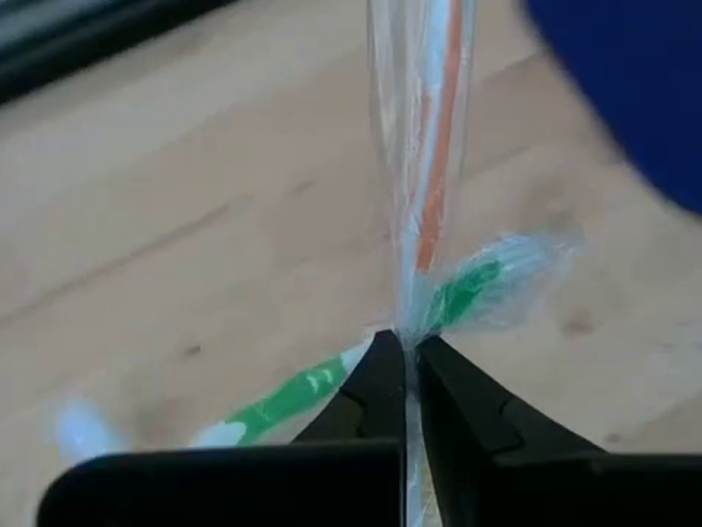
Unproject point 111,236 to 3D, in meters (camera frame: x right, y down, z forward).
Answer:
(-0.122, -0.014, 0.246)

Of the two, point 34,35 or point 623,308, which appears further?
point 34,35

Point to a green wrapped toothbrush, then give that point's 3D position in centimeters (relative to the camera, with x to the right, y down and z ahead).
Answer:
(470, 290), at (5.7, 1.3, 22.6)

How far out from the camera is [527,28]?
0.846 ft

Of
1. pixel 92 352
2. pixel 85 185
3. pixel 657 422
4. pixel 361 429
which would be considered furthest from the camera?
pixel 85 185

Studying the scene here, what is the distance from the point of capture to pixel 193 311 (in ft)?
0.77

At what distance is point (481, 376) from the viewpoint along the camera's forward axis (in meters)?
0.08

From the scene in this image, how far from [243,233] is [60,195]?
10.2 cm

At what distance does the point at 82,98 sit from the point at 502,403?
0.934ft

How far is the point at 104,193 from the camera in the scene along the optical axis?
9.93 inches

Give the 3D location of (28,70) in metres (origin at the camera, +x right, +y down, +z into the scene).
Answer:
(-0.173, -0.103, 0.259)

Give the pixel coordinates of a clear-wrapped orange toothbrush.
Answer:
(436, 163)

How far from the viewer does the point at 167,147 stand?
0.26 metres

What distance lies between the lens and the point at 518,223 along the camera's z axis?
232 millimetres

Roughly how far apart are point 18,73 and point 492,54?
25.6 centimetres

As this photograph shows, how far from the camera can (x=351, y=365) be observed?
221mm

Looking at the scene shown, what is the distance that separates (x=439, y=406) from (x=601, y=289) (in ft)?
0.58

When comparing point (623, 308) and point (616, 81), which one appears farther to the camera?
point (616, 81)

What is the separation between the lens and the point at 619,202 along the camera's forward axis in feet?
0.76
